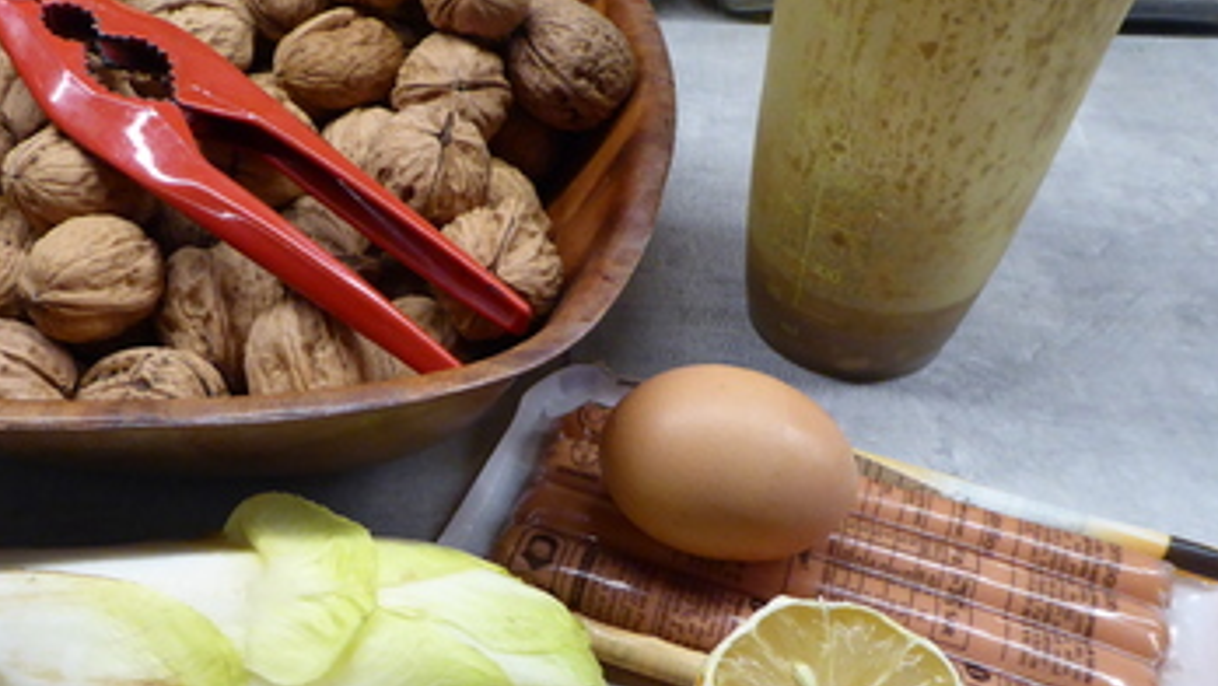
Taking depth into account, the brown egg @ (726, 463) and the pile of walnut @ (75, 239) are 15.3 centimeters apart.
From where the picture was taken, the pile of walnut is about 37.2 centimeters away.
For the brown egg, the width is 4.2 centimeters.
The distance from the camera to the brown egg is 36.6 centimeters.
